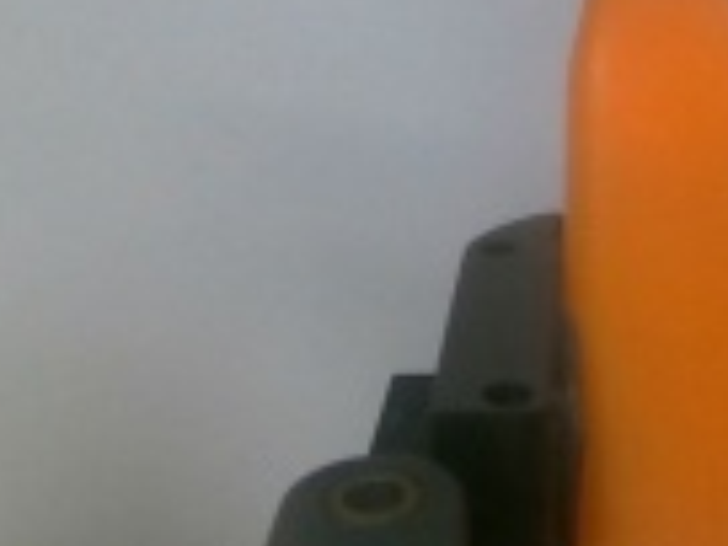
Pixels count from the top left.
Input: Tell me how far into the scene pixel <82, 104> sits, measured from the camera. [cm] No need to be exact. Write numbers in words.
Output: Twenty-three centimetres.
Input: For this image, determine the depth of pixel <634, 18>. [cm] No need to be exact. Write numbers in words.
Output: Ten centimetres.
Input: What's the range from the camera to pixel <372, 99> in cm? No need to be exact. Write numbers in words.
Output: Twenty-two centimetres.
